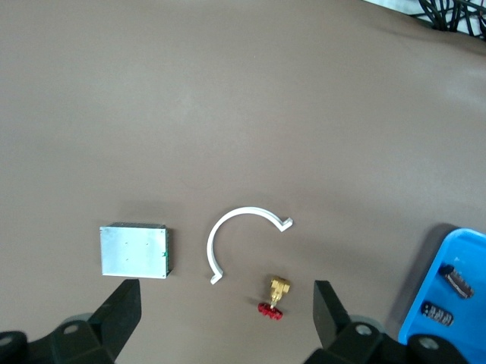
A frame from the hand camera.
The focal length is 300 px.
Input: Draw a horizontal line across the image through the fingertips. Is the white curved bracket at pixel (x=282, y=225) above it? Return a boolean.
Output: True
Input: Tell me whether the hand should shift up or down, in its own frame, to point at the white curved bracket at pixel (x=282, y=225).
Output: down
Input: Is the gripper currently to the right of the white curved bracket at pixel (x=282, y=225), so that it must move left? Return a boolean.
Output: False
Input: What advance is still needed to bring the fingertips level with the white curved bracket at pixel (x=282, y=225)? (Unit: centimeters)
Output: 39.0
